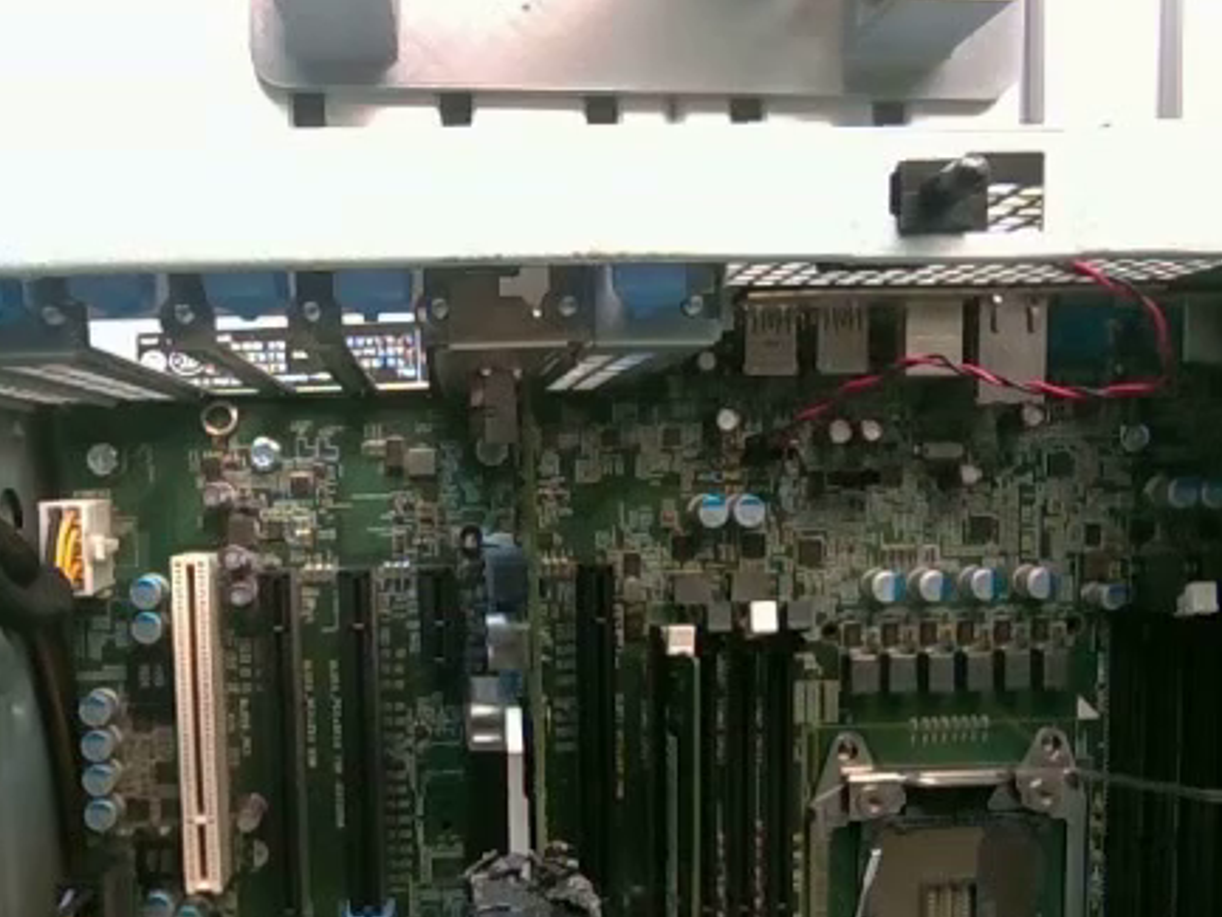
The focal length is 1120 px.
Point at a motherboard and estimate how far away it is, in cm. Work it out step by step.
Position in the image: (743, 639)
Edges: (77, 673), (1109, 687)
Apparent size = √((1109 − 77)² + (687 − 673)²) = 1032 px
True size ≈ 27.6 cm
Distance = focal length × true size / apparent size = 1120 × 27.6 / 1032 = 30.0 cm
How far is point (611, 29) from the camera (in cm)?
29.8
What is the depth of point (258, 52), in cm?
29.3
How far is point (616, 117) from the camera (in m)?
0.302
